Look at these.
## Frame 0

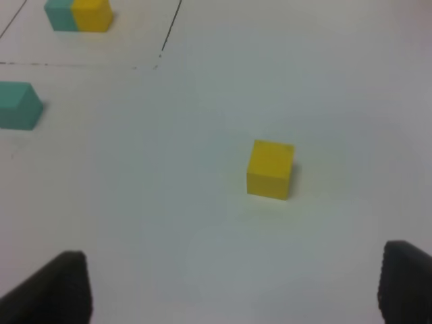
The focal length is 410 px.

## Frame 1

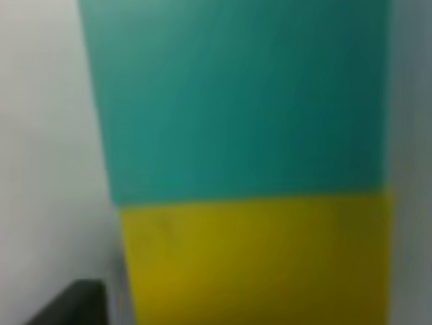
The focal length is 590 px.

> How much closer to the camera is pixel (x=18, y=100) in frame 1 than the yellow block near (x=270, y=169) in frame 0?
10.6in
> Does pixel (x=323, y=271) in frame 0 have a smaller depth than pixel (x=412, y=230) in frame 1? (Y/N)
N
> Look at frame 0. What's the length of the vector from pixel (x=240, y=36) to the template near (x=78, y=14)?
about 8.9in
